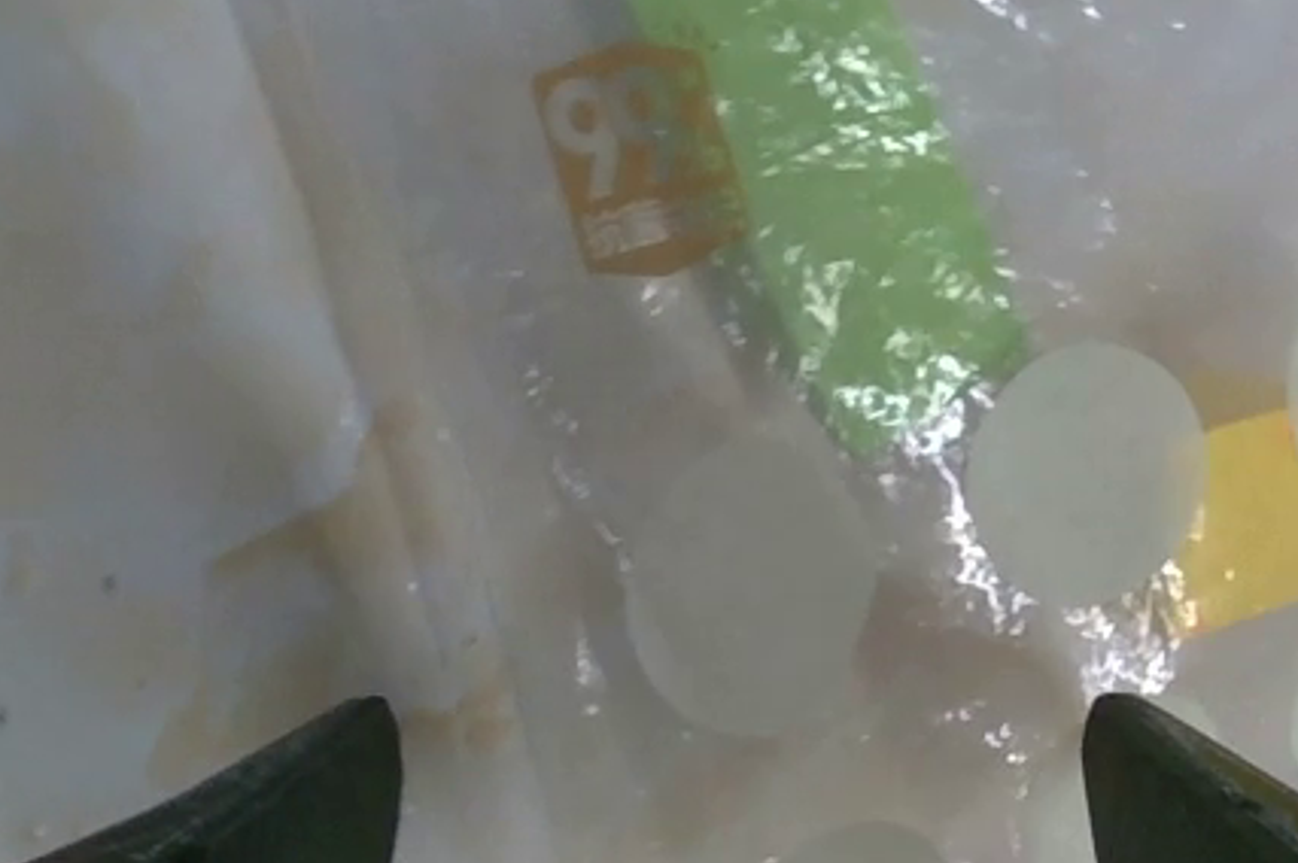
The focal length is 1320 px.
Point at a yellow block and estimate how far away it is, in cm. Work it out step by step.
Location: (1260, 557)
Opposite edges: (1252, 390), (1252, 615)
Apparent size = 615 − 390 = 225 px
Actual size ≈ 3.3 cm
Distance from the camera = focal length × actual size ÷ apparent size = 1320 × 3.3 ÷ 225 = 19.4 cm
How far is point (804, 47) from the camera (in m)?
0.148
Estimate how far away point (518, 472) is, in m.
0.150
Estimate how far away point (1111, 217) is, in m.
0.167
